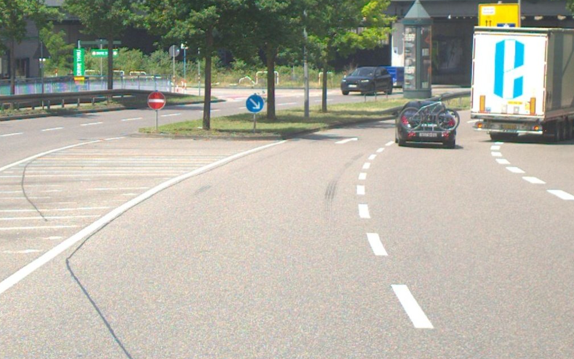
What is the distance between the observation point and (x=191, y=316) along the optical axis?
44.8ft

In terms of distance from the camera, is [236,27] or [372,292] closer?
[372,292]

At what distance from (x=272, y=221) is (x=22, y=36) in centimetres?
5531

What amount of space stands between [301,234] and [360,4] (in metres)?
53.8

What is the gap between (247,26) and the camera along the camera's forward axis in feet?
206

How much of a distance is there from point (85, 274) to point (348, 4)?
58725mm

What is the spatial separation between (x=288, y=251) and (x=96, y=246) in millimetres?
1944

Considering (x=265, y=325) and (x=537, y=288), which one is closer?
(x=265, y=325)

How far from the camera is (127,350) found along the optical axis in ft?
39.0

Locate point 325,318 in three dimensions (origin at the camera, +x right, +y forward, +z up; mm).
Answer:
(272, 13752, -970)

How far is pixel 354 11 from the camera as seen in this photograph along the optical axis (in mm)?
74798

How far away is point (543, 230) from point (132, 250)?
6.05 m

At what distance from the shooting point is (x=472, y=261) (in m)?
18.7

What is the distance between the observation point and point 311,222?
23683 millimetres

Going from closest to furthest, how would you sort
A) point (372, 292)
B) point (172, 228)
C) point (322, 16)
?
point (372, 292) < point (172, 228) < point (322, 16)

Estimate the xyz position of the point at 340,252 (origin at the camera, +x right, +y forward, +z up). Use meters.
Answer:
(0.53, 19.37, -0.72)

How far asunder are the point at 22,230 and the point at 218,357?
10160mm

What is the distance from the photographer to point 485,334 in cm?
1288

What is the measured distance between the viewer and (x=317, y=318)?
13731mm

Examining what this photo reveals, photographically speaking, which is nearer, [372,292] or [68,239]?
[372,292]

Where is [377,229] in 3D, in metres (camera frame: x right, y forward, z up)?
(1.05, 22.84, -0.57)

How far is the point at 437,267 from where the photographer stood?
18.0m

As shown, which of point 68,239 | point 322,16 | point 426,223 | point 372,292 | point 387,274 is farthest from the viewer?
point 322,16
